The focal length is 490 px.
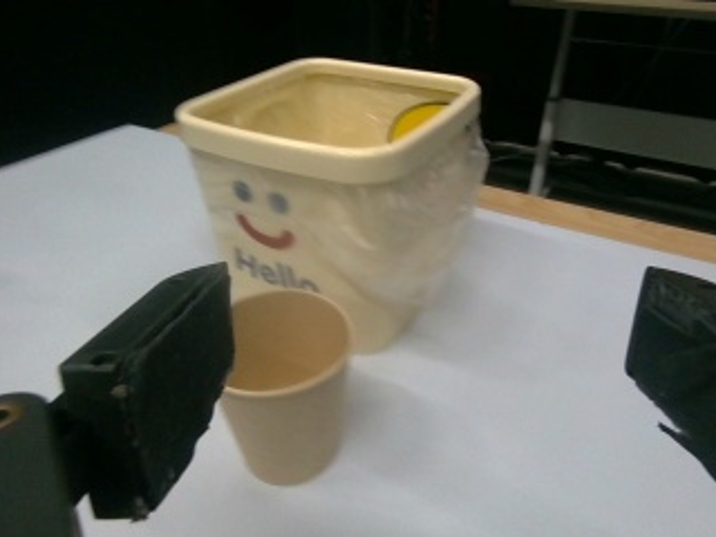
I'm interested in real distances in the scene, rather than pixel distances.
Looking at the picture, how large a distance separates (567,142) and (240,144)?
1840 mm

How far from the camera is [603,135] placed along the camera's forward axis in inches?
67.45

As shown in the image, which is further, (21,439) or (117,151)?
(117,151)

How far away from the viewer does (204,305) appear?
0.265 feet

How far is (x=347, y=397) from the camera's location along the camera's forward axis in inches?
11.89

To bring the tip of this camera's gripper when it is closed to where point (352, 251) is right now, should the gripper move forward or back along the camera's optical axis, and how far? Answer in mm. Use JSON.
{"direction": "forward", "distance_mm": 163}

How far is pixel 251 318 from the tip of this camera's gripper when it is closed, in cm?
16.6

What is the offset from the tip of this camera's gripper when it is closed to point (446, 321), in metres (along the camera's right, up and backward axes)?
(0.051, -0.032, -0.245)

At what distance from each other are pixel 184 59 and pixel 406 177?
1345 mm

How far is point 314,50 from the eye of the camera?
186.5 centimetres

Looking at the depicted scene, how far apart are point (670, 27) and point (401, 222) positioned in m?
1.823

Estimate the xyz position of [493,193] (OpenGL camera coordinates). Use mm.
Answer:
(159, 88, -563)

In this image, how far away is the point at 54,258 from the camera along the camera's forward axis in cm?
43.3

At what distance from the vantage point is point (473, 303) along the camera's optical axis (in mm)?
374

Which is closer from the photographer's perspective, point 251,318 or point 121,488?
point 121,488

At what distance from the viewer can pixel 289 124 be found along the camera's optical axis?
392mm

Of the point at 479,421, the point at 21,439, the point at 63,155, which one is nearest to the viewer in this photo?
the point at 21,439

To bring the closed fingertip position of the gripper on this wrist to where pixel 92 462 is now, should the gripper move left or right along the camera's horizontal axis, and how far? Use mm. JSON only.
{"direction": "left", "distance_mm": 49}

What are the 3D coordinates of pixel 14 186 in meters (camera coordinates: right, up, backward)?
(-0.378, 0.090, -0.553)

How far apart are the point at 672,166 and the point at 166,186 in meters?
2.084

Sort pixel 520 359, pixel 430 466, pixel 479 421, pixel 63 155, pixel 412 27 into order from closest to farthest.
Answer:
pixel 430 466
pixel 479 421
pixel 520 359
pixel 63 155
pixel 412 27

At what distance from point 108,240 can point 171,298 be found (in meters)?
0.429

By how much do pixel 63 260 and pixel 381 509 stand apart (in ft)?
1.144

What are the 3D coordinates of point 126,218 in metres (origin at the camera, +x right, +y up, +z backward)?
(-0.228, 0.050, -0.490)

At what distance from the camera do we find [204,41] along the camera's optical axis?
1.445 meters

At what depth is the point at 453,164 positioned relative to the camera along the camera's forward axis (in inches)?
11.54

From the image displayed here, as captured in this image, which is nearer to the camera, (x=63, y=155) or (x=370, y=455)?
(x=370, y=455)
